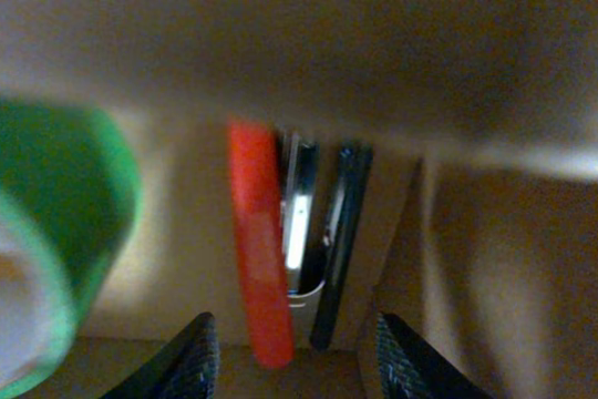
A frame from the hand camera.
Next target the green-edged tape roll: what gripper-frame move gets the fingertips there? left by 5.4 cm, up by 4.1 cm and back by 0.2 cm
